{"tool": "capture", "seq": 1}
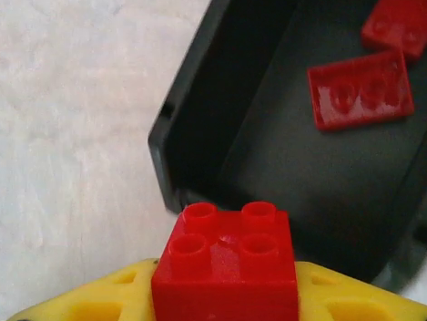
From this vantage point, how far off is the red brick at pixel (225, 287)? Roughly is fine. It's about 3 inches away.
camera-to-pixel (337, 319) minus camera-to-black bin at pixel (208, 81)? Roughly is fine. About -4 inches.
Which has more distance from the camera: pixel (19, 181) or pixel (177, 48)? I'd go with pixel (19, 181).
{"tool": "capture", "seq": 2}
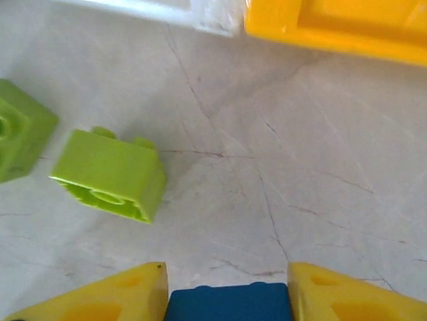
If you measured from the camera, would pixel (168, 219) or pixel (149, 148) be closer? pixel (149, 148)
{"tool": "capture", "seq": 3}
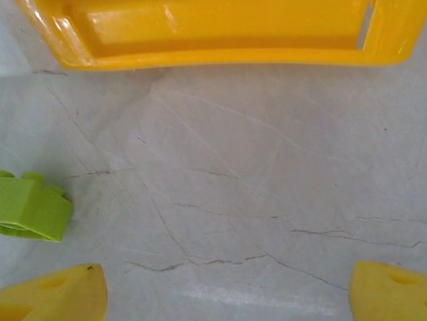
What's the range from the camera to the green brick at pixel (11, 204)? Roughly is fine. The camera is 6 inches from the green brick at pixel (11, 204).
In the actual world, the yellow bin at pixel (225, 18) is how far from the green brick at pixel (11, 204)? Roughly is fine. It's about 4 inches.
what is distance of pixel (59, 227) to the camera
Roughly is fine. About 7 inches from the camera.
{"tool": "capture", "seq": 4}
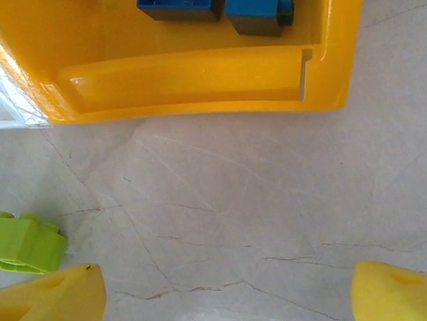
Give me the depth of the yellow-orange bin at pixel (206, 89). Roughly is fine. Around 5 inches.
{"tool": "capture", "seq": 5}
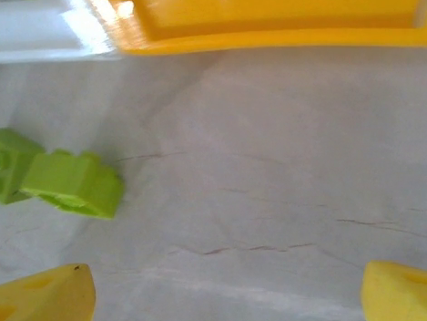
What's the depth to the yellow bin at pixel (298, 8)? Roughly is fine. Approximately 4 inches.
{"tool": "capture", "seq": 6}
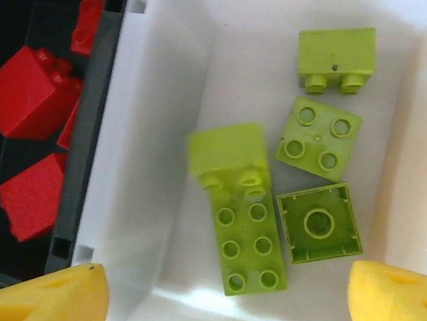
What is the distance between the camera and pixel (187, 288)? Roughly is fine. About 8 inches from the camera.
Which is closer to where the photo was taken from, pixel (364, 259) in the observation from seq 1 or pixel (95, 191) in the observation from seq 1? Pixel (364, 259) in the observation from seq 1 sits closer.
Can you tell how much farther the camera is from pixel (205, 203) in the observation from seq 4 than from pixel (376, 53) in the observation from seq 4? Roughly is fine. My estimate is 1 inch.
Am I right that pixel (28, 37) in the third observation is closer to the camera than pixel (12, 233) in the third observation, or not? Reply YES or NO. YES
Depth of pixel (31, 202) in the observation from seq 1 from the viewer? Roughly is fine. Roughly 12 inches.
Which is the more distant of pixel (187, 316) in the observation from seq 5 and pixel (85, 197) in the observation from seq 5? Pixel (187, 316) in the observation from seq 5, by depth.
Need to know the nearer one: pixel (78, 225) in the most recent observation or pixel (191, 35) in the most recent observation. Pixel (78, 225) in the most recent observation is closer to the camera.
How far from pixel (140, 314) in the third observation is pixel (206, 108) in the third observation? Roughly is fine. Somewhere around 4 inches.
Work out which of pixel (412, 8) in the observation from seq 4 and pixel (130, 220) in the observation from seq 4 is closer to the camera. Pixel (412, 8) in the observation from seq 4 is the nearer one.
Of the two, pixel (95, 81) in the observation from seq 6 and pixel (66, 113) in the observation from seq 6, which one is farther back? My answer is pixel (66, 113) in the observation from seq 6.
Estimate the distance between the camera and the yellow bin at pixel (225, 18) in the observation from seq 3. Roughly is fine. The depth is 4 inches.
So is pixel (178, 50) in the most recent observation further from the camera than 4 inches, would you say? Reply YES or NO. YES
